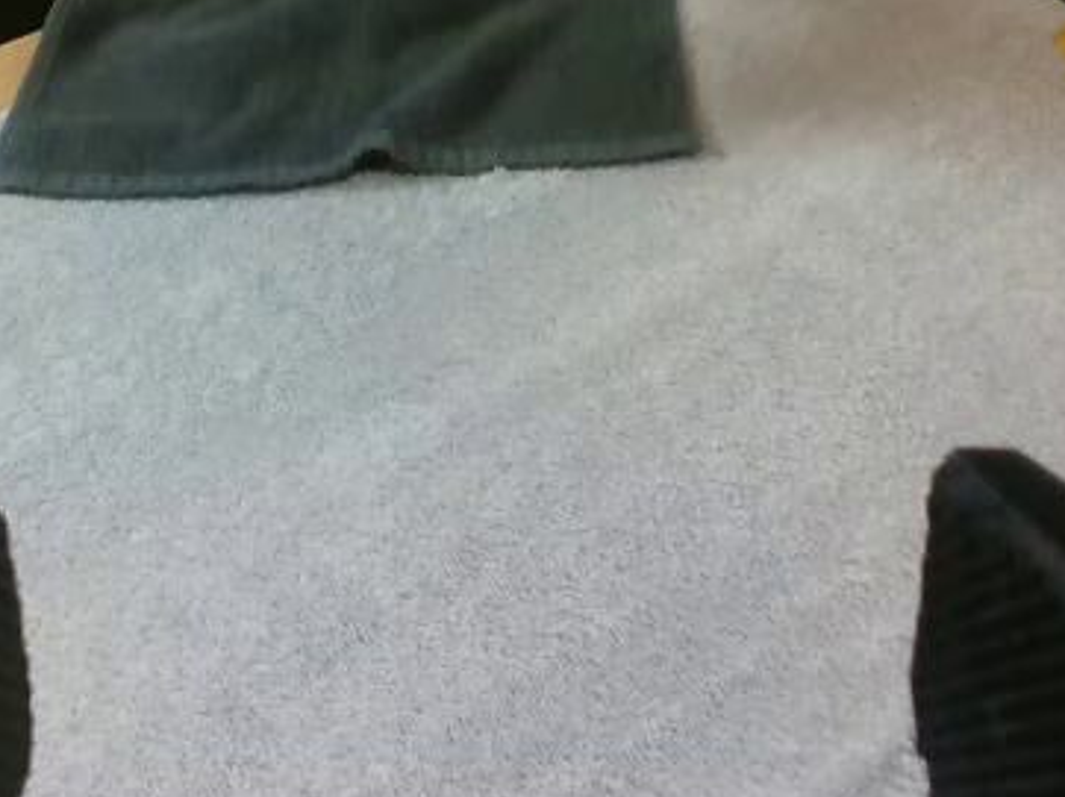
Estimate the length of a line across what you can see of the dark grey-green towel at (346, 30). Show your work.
Physical size ≈ 27.2 cm
Opposite edges: (35, 55), (675, 5)
Size in pixels = √((675 - 35)² + (55 - 5)²) = 642 px
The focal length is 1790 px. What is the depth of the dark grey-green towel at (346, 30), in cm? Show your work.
Depth = focal length × physical size / size in pixels = 1790 × 27.2 / 642 = 75.8 cm
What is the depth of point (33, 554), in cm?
52.6
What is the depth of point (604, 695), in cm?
47.3
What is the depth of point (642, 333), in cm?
59.3
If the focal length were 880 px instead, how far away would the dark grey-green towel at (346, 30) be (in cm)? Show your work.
Depth = focal length × physical size / size in pixels = 880 × 27.2 / 642 = 37.3 cm
